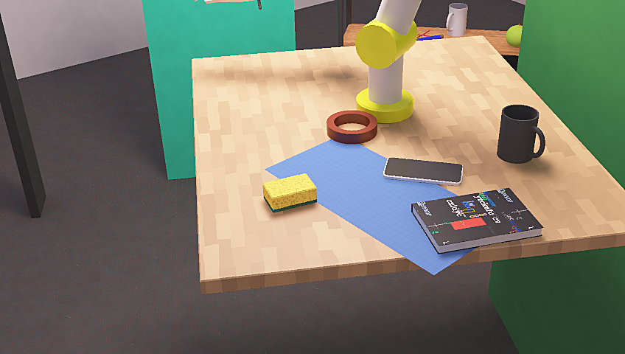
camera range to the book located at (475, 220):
1.30 metres
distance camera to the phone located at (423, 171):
1.46 metres
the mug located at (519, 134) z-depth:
1.46 metres
